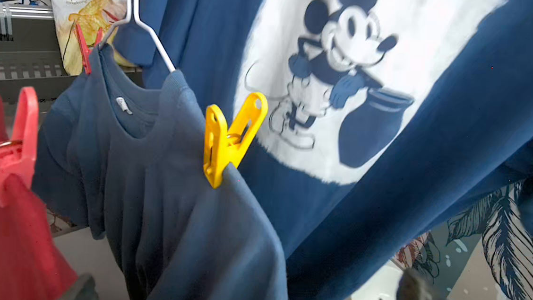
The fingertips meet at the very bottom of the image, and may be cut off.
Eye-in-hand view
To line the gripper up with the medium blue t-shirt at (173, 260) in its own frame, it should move 5 cm to the left and 9 cm down.
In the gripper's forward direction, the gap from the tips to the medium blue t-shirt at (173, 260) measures 8 cm.
